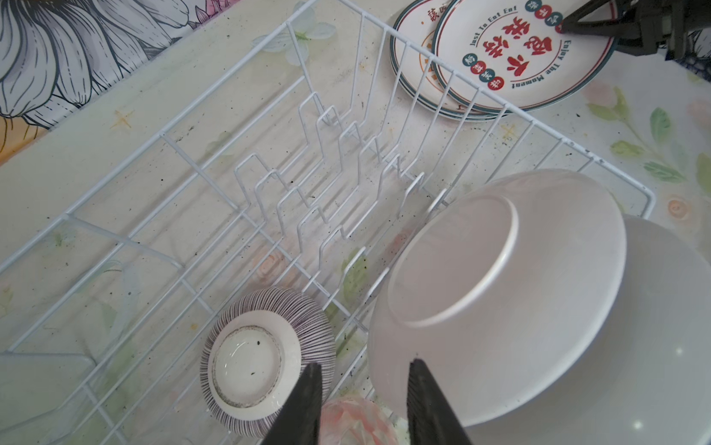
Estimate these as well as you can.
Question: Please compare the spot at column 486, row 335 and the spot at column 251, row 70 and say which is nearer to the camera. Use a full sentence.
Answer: Of the two, the spot at column 486, row 335 and the spot at column 251, row 70, the one nearest the camera is the spot at column 486, row 335.

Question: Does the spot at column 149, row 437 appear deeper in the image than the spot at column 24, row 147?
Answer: No.

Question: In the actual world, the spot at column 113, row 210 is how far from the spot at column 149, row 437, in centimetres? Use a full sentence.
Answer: The spot at column 149, row 437 lies at a distance from the spot at column 113, row 210 of about 22.4 cm.

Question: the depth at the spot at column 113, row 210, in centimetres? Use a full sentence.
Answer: Seen from the camera, the spot at column 113, row 210 lies at a depth of 33.9 cm.

